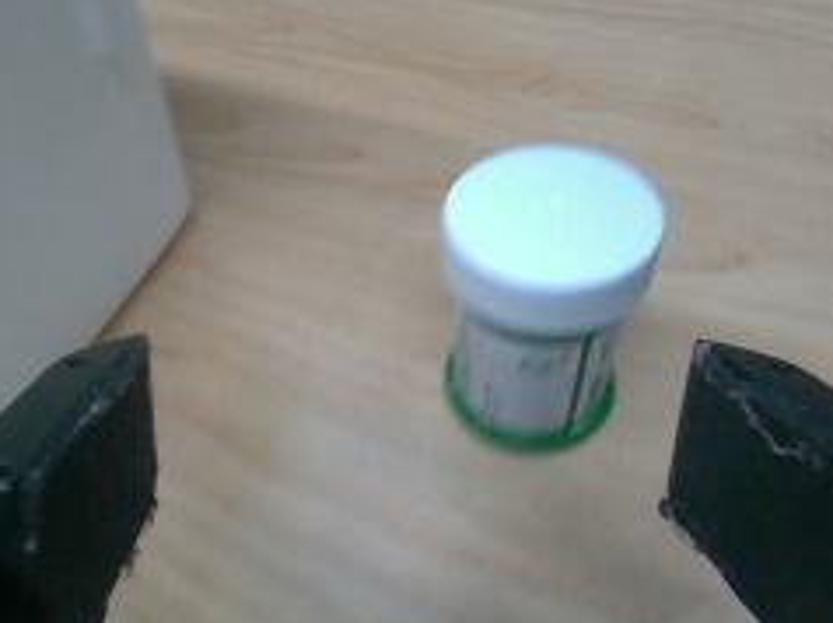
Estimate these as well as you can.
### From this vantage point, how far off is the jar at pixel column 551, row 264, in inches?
approximately 5.3 inches

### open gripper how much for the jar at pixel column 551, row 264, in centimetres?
approximately 3.3 centimetres

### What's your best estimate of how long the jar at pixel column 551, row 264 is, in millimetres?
approximately 64 millimetres

